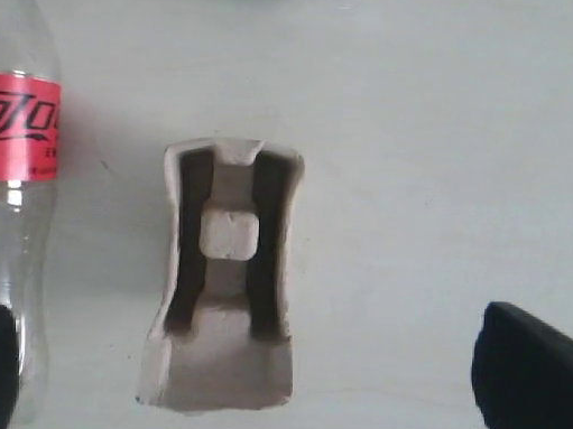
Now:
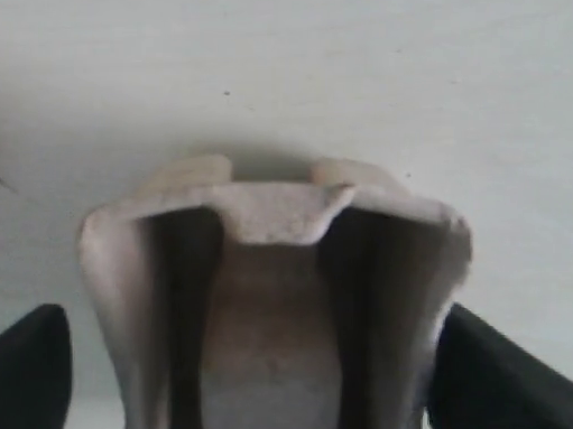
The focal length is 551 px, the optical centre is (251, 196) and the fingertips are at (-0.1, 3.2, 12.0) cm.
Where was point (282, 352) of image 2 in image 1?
[235, 211]
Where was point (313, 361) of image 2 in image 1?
[248, 215]
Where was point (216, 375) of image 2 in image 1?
[208, 217]
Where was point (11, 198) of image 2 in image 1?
[109, 175]
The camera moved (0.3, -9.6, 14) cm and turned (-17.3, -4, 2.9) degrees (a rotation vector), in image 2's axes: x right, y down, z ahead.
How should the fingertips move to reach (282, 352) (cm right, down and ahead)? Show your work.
In image 1: (235, 211)
Lens distortion: small
Corrected for the turn = (235, 211) rotated by (17.3, 4, -2.9) degrees = (270, 41)
Parallax in y = 41 - 352 = -311 px
Pixels from centre = 41 - 196 = -155 px
Depth = (focal length * move down - pixels from centre * move ahead) / parallax = (551 * (-9.6) - (-155) * 14) / (-311) = (-5289.6 - (-2170)) / (-311) = -3119.6 / (-311) = 10.0 cm
Right of the camera = (x - centre x) * depth / focal length = (282 - 251) * 10.0 / 551 = 0.6 cm
Down from the camera = (y - centre y) * depth / focal length = (352 - 196) * 10.0 / 551 = 2.8 cm
From the fingertips = (right, down, depth) - fingertips = (0.6, 2.8, 10.0) - (-0.1, 3.2, 12.0) = (0.7, -0.4, -2.0) cm
Is that point where the fingertips would close? maybe
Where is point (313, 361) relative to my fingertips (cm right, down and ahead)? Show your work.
In image 1: (248, 215)
Lens distortion: small
Corrected for the turn = (248, 215) rotated by (17.3, 4, -2.9) degrees = (284, 44)
Parallax in y = 44 - 361 = -317 px
Pixels from centre = 44 - 196 = -152 px
Depth = (focal length * move down - pixels from centre * move ahead) / parallax = (551 * (-9.6) - (-152) * 14) / (-317) = (-5289.6 - (-2128)) / (-317) = -3161.6 / (-317) = 10.0 cm
Right of the camera = (x - centre x) * depth / focal length = (313 - 251) * 10.0 / 551 = 1.1 cm
Down from the camera = (y - centre y) * depth / focal length = (361 - 196) * 10.0 / 551 = 3.0 cm
From the fingertips = (right, down, depth) - fingertips = (1.1, 3.0, 10.0) - (-0.1, 3.2, 12.0) = (1.2, -0.2, -2.0) cm
Is that point where the fingertips would close? yes
